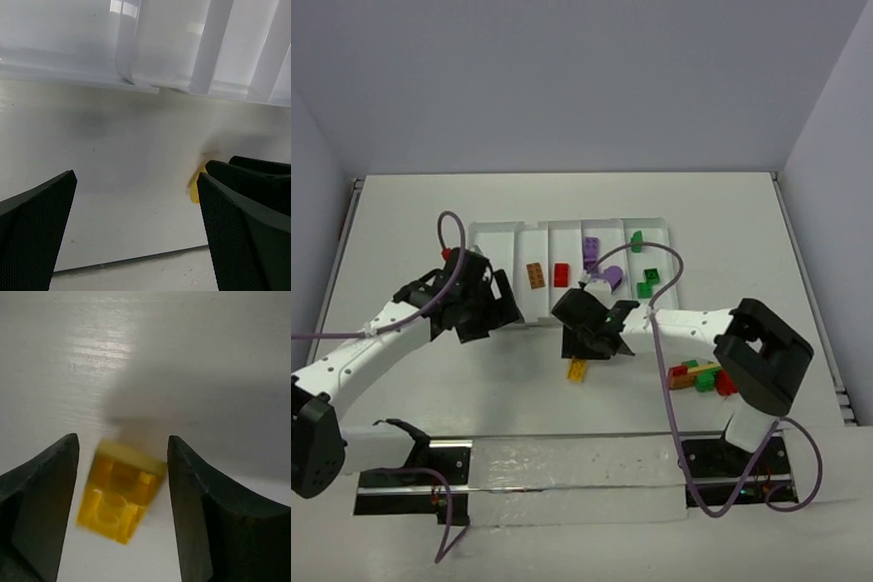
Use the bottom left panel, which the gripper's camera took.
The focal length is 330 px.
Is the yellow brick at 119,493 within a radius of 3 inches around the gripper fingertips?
Yep
